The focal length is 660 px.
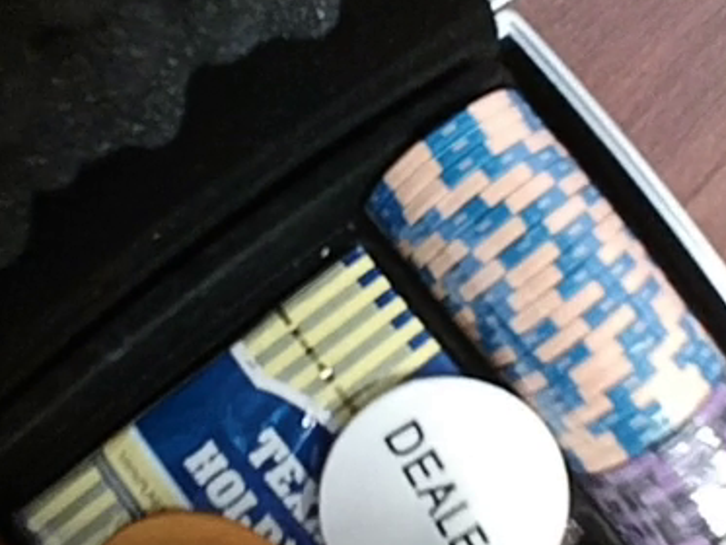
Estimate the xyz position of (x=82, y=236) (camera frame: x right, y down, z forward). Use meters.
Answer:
(-0.049, -0.006, 0.107)

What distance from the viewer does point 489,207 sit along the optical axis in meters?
0.111

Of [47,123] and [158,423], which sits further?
[158,423]

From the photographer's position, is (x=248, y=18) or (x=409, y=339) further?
(x=409, y=339)

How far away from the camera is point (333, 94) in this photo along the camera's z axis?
4.59 inches

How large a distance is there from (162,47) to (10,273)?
0.048m

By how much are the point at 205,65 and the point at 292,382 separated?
59 mm

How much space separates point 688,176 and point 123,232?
0.467ft

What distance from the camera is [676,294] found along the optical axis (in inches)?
4.55

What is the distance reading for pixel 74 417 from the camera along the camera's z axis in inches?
4.31

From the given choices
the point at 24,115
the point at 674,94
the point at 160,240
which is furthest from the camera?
the point at 674,94

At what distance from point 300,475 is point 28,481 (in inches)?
2.12

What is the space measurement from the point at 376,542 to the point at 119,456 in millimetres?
51

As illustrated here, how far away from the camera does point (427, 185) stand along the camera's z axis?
0.114 metres

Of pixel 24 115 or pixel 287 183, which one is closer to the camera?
pixel 24 115

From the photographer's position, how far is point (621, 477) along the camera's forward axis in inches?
4.34

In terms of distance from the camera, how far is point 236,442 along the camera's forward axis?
0.118 metres

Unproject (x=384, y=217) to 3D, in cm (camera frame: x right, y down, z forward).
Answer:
(0.4, -1.0, 12.4)

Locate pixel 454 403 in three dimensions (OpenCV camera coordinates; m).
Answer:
(0.017, 0.024, 0.118)

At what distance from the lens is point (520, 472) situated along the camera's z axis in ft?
0.381

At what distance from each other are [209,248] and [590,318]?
6.7 centimetres

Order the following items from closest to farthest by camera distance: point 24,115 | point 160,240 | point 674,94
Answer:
point 24,115 < point 160,240 < point 674,94

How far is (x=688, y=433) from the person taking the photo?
10.4 centimetres
